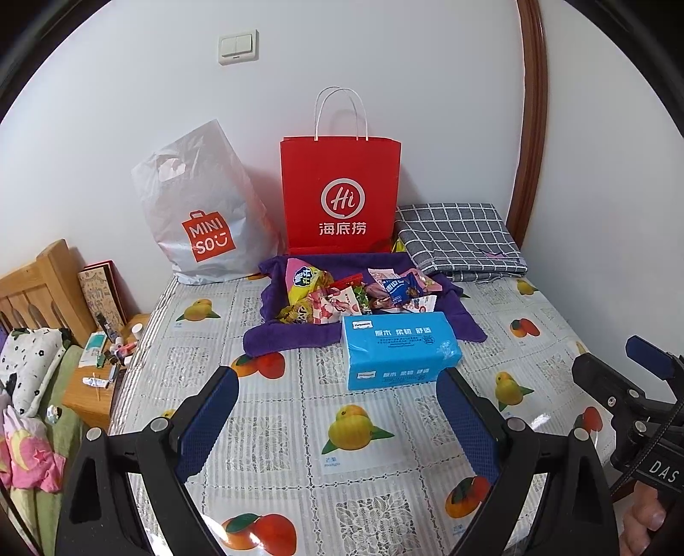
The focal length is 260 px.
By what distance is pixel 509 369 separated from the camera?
1.154ft

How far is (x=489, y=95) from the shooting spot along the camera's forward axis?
464mm

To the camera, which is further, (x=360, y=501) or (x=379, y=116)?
(x=379, y=116)

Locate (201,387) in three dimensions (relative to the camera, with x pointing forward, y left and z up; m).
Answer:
(0.324, 0.195, -0.129)

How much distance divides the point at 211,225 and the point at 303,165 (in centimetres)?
20.3

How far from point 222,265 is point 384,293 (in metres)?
0.320

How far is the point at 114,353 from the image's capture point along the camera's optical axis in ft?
1.732

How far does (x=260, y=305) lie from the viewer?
0.464 meters

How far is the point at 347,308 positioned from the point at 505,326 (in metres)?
0.314

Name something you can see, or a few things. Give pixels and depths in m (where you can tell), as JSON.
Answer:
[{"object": "folded grey checked cloth", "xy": [457, 239], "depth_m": 0.583}, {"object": "bed headboard", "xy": [38, 286]}, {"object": "fruit-print cloth", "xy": [351, 427], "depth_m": 0.292}, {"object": "blue tissue pack", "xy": [397, 349], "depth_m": 0.319}, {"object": "red paper bag", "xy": [339, 192], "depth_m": 0.474}, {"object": "purple towel", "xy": [269, 337], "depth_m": 0.376}]

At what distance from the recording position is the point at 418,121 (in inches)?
20.26

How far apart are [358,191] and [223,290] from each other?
1.096 ft

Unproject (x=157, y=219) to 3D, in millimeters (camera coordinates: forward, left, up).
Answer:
(407, 349, 151)

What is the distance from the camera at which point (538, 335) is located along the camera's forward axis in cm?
40.6

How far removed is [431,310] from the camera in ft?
1.305

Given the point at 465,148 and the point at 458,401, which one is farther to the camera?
the point at 465,148

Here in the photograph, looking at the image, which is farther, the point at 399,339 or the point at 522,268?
the point at 522,268

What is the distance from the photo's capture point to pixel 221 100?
16.50 inches
